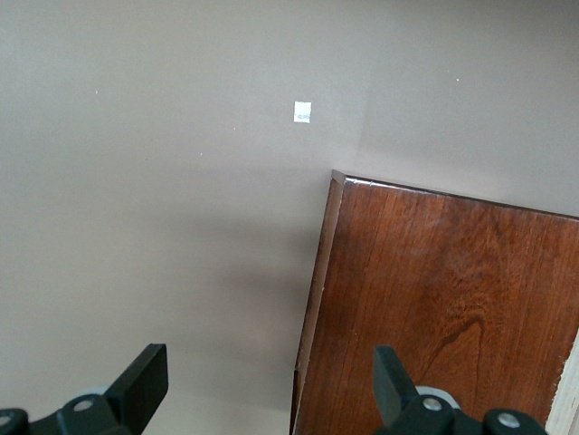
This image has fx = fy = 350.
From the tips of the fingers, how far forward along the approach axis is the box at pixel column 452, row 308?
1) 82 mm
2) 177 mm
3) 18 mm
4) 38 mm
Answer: 2
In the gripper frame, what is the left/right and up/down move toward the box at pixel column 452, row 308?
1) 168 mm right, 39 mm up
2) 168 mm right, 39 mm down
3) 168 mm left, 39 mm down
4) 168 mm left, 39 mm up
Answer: 2
